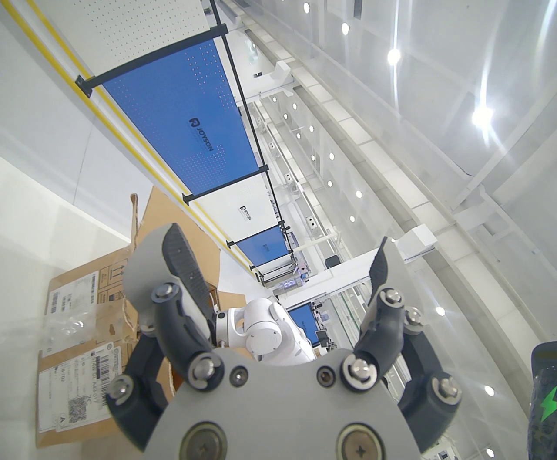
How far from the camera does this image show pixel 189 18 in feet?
4.457

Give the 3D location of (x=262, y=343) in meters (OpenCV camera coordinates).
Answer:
(-0.039, 0.222, 0.402)

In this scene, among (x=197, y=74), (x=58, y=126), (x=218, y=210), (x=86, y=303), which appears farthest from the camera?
(x=218, y=210)

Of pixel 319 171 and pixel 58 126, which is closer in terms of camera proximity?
pixel 58 126

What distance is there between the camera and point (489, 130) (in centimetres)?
319.9

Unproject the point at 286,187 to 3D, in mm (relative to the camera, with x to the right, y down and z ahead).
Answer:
(184, -1563, 7698)

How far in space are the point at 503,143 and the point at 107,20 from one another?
507.2 centimetres

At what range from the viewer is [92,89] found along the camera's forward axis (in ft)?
5.030

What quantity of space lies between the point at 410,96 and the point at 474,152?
6.011ft

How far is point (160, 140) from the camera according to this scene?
2.014 m

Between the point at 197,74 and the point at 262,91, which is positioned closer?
the point at 197,74

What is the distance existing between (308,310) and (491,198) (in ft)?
15.507

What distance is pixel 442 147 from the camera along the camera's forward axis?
4170 millimetres

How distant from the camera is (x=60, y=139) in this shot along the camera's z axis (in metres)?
1.140

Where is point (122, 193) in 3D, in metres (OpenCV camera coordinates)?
(-1.237, -0.286, 1.556)

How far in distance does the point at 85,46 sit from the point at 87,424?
2.206 meters

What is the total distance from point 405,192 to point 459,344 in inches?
151.00

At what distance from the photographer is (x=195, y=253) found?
1.566ft

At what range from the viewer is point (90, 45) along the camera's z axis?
130.6 centimetres

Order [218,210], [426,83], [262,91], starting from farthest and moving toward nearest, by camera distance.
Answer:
[262,91] → [426,83] → [218,210]

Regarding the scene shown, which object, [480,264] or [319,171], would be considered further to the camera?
[319,171]

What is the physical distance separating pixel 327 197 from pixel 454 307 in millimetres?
4972

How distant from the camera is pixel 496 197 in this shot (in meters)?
3.526
